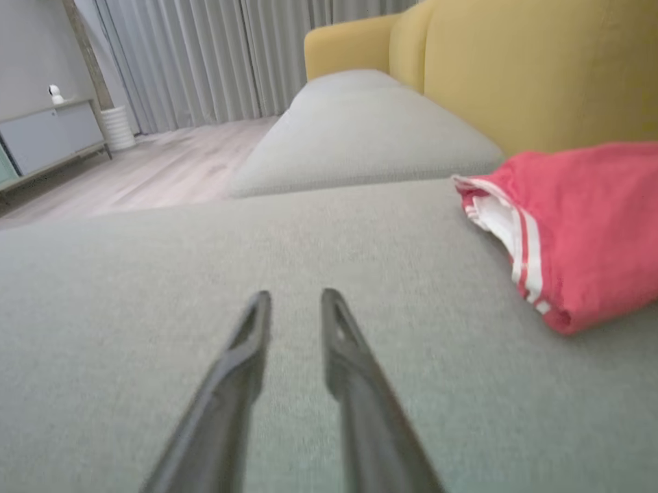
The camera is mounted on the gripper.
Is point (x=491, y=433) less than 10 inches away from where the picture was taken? yes
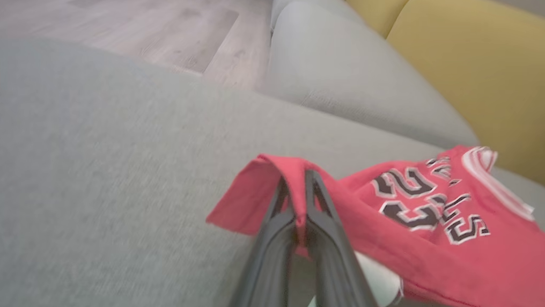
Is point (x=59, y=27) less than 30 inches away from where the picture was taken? no
